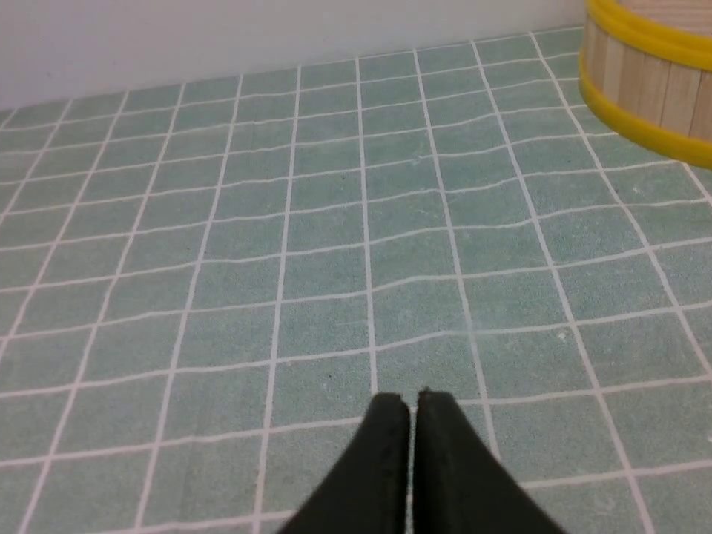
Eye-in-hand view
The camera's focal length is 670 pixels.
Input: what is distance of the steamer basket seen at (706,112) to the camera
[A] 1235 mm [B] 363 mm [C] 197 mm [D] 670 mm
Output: B
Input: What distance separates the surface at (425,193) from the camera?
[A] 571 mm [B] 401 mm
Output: B
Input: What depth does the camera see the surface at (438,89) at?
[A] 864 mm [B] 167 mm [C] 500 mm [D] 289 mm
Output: C
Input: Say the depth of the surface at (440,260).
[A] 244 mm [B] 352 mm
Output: B
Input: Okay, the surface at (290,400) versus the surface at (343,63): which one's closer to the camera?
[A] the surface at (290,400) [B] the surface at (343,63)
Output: A
